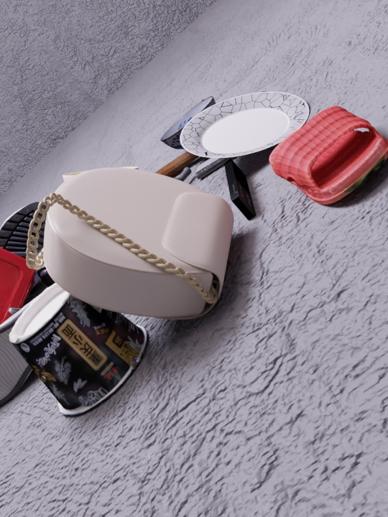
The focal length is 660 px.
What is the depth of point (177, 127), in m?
1.096
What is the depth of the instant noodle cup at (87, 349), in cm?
76.7
